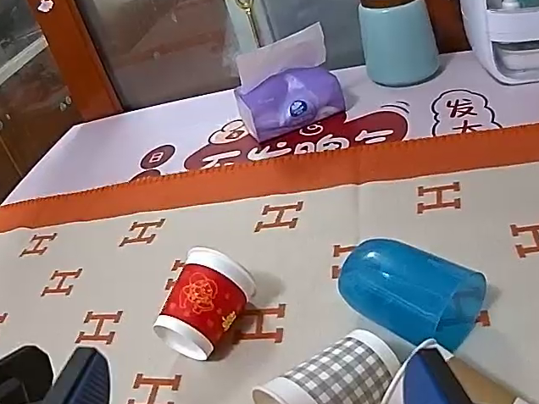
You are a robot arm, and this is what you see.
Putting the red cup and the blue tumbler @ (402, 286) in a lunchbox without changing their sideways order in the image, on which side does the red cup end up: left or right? Left.
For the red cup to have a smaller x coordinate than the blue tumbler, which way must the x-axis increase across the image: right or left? Right.
